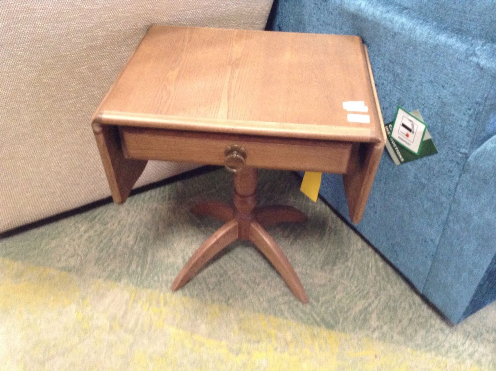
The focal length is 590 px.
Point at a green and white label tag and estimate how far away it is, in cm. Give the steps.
Pixel: (404, 153)
Edges: (386, 146), (433, 143)
Apparent size = sqrt((433 - 386)**2 + (146 - 143)**2) = 47 px
Physical size ~ 9.8 cm
Depth = focal length * physical size / apparent size = 590 * 9.8 / 47 = 123.0 cm
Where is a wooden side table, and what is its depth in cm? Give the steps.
Pixel: (245, 121)
Edges: (94, 115), (382, 127)
Apparent size = sqrt((382 - 94)**2 + (127 - 115)**2) = 288 px
Physical size ~ 51.0 cm
Depth = focal length * physical size / apparent size = 590 * 51.0 / 288 = 104.5 cm
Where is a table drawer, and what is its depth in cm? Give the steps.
Pixel: (252, 146)
Edges: (121, 142), (351, 158)
Apparent size = sqrt((351 - 121)**2 + (158 - 142)**2) = 231 px
Physical size ~ 39.7 cm
Depth = focal length * physical size / apparent size = 590 * 39.7 / 231 = 101.4 cm
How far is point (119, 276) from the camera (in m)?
1.387
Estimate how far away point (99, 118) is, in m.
0.983
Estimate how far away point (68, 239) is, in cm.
148.1
